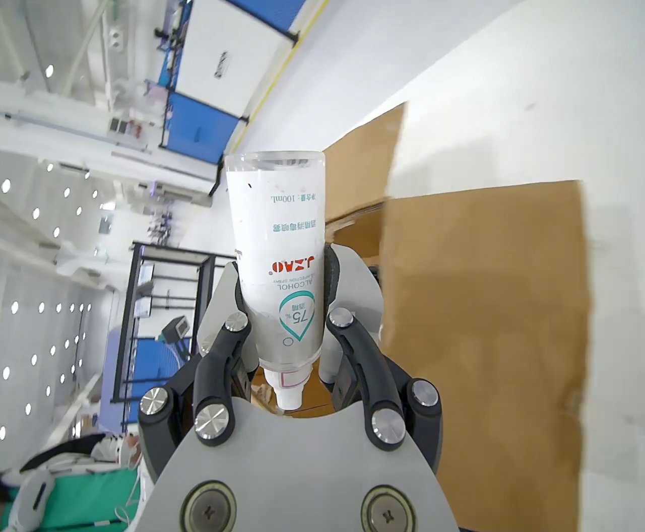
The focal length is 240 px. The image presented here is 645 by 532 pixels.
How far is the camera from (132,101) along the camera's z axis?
143.28 inches

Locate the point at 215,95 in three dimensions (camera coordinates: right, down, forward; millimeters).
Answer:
(-1237, -2139, 3090)

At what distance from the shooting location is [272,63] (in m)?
2.757

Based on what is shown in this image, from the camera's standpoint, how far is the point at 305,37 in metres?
2.393

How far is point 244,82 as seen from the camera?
2.961 metres

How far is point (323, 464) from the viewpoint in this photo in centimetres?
5.2

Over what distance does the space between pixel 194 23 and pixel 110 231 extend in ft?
12.697

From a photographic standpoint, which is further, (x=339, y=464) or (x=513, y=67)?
(x=513, y=67)

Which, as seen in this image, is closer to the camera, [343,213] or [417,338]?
[417,338]

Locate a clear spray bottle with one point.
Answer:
(276,261)

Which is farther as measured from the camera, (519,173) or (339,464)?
(519,173)

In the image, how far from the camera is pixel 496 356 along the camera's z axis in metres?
0.143

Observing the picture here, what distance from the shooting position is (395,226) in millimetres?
189

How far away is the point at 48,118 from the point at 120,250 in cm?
259.7

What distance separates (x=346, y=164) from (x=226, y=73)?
350.4cm

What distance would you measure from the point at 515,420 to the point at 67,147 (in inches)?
163.32

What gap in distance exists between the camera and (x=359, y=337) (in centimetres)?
8.0

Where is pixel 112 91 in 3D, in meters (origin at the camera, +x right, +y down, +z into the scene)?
(-2.988, -2.534, 3.457)
